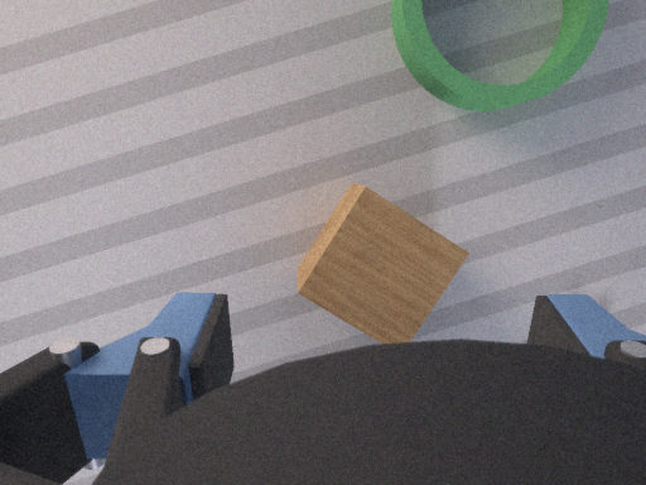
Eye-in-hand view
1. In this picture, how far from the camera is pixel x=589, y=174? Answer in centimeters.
approximately 26.1 centimetres
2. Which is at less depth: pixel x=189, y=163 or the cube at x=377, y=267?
the cube at x=377, y=267
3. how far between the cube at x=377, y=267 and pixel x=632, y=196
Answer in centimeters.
approximately 15.3 centimetres
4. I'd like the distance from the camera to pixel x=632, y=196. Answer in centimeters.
approximately 26.4 centimetres
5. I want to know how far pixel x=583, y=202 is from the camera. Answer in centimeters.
approximately 26.3 centimetres
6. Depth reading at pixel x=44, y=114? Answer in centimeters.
approximately 24.2 centimetres
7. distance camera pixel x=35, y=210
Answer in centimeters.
approximately 24.8 centimetres
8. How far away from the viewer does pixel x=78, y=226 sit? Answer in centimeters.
approximately 25.0 centimetres
